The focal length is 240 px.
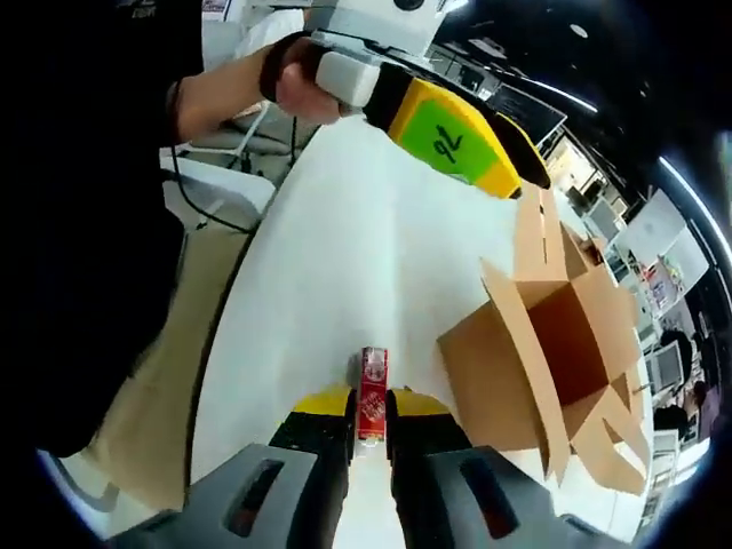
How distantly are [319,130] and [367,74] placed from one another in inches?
12.19

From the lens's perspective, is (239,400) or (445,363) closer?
(239,400)

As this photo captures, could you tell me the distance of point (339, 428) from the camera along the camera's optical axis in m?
0.070

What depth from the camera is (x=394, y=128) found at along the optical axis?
0.078 metres

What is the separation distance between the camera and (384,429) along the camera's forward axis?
0.340 ft

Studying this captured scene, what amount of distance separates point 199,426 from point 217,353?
48mm

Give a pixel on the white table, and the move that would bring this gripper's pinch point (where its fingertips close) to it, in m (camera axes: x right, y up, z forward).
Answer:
[343, 240], offset (-0.035, 0.086, 0.078)

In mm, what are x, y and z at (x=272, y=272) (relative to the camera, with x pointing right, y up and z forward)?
(-71, 2, 164)

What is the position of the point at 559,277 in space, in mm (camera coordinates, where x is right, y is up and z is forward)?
(144, -1, 143)

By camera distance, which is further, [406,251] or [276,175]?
[276,175]

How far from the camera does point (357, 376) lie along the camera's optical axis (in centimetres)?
14.3

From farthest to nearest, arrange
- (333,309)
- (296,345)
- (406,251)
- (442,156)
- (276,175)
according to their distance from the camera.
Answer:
(276,175)
(406,251)
(333,309)
(296,345)
(442,156)

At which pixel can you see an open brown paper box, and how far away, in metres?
(549, 343), 0.167 metres

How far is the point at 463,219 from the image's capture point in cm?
30.2

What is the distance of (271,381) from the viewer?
0.124m

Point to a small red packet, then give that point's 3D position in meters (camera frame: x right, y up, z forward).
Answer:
[373, 388], at (0.001, -0.059, 0.118)

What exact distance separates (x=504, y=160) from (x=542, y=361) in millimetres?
95

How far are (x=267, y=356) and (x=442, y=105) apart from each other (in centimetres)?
15.1

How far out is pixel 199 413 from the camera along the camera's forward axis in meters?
0.095

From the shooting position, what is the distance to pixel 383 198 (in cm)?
26.3
